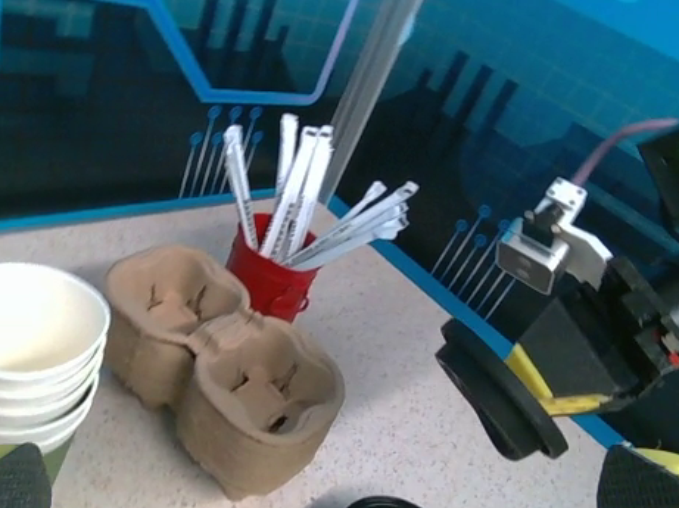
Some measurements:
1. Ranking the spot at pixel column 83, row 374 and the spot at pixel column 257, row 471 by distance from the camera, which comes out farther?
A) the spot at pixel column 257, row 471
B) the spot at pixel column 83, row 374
A) the spot at pixel column 257, row 471
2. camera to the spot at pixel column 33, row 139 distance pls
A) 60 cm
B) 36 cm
A) 60 cm
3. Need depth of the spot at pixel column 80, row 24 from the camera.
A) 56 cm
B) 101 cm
A) 56 cm
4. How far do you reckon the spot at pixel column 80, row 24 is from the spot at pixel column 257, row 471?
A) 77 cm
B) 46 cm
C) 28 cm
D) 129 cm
B) 46 cm
